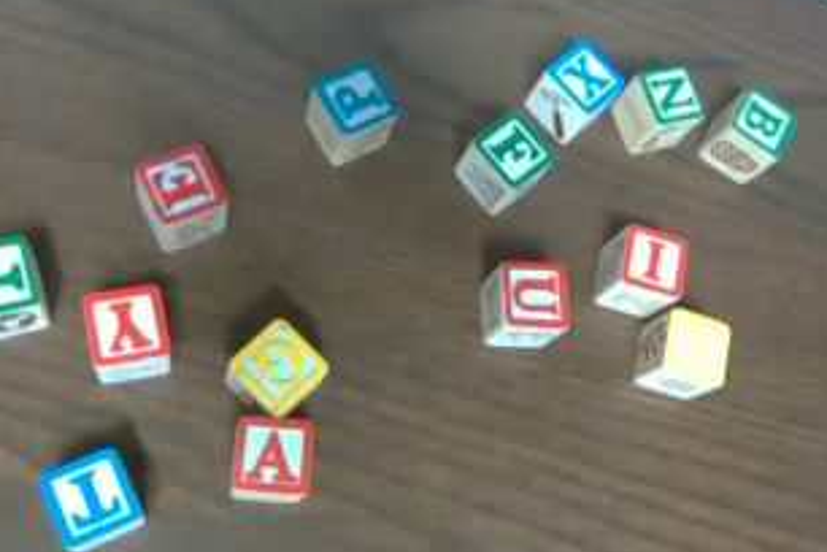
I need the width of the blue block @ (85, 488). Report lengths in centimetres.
3.0cm.
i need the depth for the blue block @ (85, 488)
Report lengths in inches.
13.0in.
